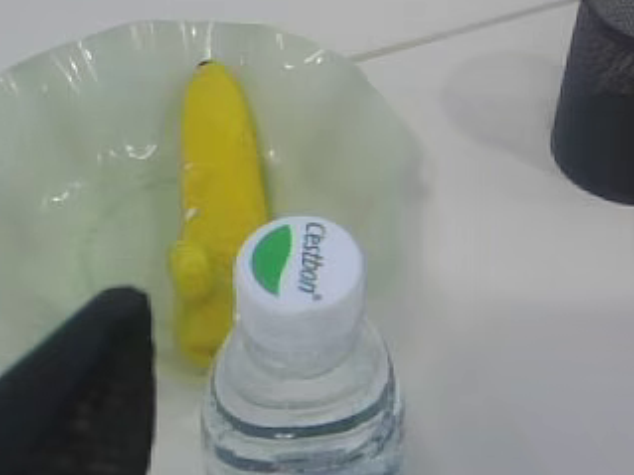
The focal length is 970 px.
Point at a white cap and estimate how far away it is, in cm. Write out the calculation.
Location: (301, 267)
Endpoints: (300, 217), (300, 360)
Size in the image = 360 − 217 = 143 px
Physical size ≈ 3.5 cm
Distance = focal length × physical size / size in the image = 970 × 3.5 / 143 = 23.7 cm
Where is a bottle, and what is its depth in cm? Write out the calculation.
Location: (301, 412)
Endpoints: (203, 411), (400, 411)
Size in the image = 400 − 203 = 197 px
Physical size ≈ 5.5 cm
Distance = focal length × physical size / size in the image = 970 × 5.5 / 197 = 27.1 cm
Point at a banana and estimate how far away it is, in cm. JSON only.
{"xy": [221, 183], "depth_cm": 44.3}
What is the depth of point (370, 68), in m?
0.570
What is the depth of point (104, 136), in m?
0.493
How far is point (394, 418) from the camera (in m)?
0.278
